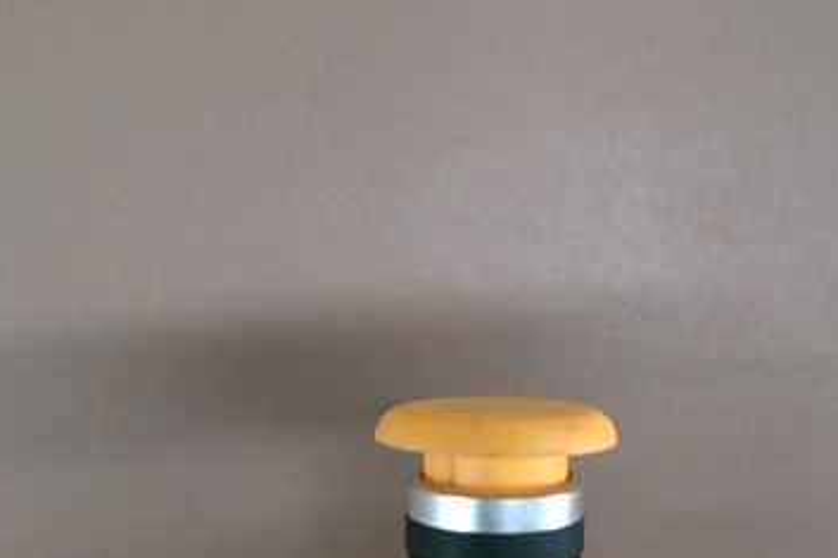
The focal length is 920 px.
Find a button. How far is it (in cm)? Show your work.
Position in the image: (497, 433)
Edges: (385, 446), (613, 446)
Size in the image = 613 − 385 = 228 px
Real size ≈ 3.9 cm
Distance from the camera = focal length × real size / size in the image = 920 × 3.9 / 228 = 15.7 cm
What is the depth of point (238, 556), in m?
0.236
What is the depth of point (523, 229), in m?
0.234
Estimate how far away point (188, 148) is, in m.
0.225
